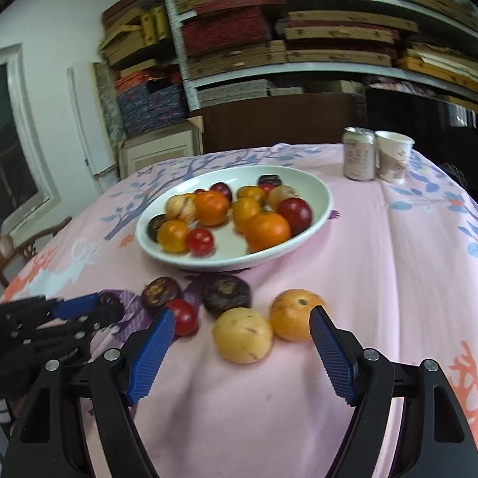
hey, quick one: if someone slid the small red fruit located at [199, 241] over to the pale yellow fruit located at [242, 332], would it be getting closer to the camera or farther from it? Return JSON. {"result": "closer"}
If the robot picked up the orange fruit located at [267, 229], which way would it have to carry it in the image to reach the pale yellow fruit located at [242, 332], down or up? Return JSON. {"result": "down"}
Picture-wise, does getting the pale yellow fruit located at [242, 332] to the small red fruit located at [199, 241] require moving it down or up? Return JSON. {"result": "up"}
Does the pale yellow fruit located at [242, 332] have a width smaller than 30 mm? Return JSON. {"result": false}
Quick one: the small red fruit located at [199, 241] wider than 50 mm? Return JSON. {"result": false}
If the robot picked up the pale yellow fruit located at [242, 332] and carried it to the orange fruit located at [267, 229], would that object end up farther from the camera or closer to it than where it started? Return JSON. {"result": "farther"}
